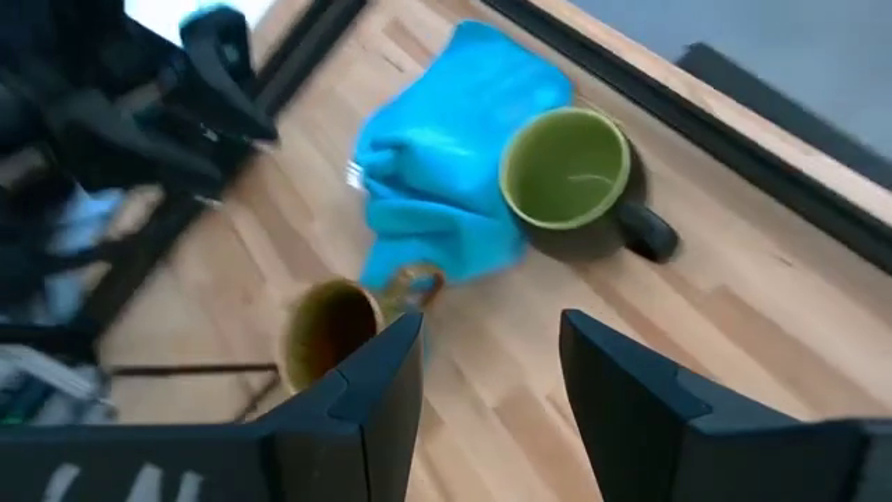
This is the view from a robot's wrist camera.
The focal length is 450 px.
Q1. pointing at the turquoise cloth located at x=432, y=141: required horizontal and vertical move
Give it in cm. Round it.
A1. Move 3 cm to the left and 0 cm up.

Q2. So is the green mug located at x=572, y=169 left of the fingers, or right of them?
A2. Right.

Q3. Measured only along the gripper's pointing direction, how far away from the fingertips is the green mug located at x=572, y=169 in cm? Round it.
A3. About 27 cm.

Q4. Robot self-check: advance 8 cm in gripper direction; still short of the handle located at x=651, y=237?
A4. Yes

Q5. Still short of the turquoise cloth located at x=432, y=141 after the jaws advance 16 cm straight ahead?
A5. Yes

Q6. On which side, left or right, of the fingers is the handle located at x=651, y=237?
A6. Right.

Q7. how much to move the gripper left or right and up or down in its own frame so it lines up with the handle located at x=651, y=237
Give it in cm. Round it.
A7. The in-plane displacement from the gripper axis to the handle located at x=651, y=237 amounts to 11 cm to the right and 4 cm down.

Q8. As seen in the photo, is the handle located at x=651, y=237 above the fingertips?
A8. Yes.

